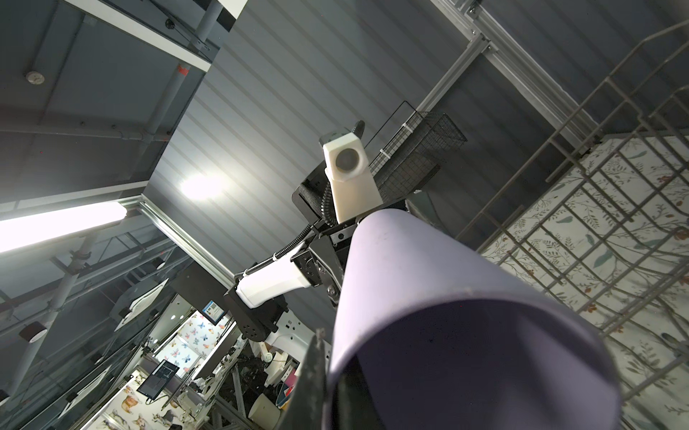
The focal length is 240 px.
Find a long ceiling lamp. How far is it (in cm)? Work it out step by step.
Pixel: (75, 223)
Edge pixels: (58, 210), (64, 235)
Span in the image = sqrt((64 - 58)^2 + (235 - 210)^2) = 26 px
True span ≈ 6.3 cm
Distance from the camera = focal length * true span / span in the image = 240 * 6.3 / 26 = 58.2 cm
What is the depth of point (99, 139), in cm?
227.4
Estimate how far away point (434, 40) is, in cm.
64.2
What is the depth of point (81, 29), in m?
1.90
